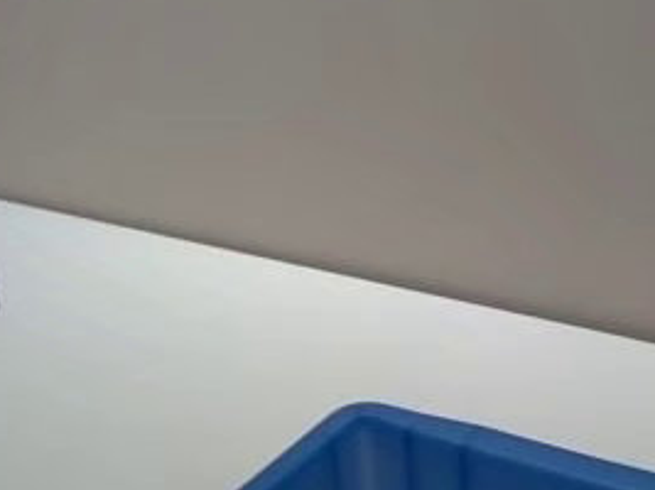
[request] how far away is the spot at x=653, y=285 from the camera in this shot
Use centimeters.
[reply] About 51.7 centimeters.
[request] distance camera the spot at x=278, y=170
Use centimeters.
[reply] About 65.1 centimeters.
[request] Depth to the spot at x=138, y=79, please. Use centimeters.
[reply] About 69.3 centimeters.
[request] camera to the spot at x=361, y=354 distance pls
Use centimeters.
[reply] About 54.1 centimeters.
[request] Give me the depth of the spot at x=391, y=104. Use centimeters.
[reply] About 57.8 centimeters.
[request] Tell me the distance from the viewpoint to the spot at x=195, y=461. Use centimeters.
[reply] About 46.4 centimeters.
[request] How far off is the spot at x=366, y=307 from whoever took this picture, in centimeters?
[reply] About 59.7 centimeters.
